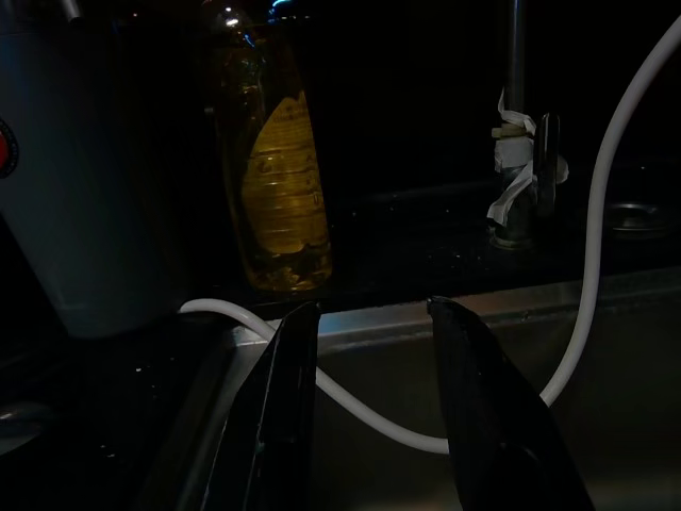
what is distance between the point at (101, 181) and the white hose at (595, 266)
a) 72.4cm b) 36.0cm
b) 36.0cm
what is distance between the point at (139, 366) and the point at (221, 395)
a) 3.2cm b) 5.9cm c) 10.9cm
b) 5.9cm
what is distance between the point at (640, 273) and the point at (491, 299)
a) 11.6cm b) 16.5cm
a) 11.6cm
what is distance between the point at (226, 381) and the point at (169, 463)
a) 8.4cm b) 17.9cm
a) 8.4cm
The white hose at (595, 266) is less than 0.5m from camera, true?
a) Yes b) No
a) Yes
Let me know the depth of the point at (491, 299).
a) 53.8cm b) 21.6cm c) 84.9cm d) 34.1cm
d) 34.1cm
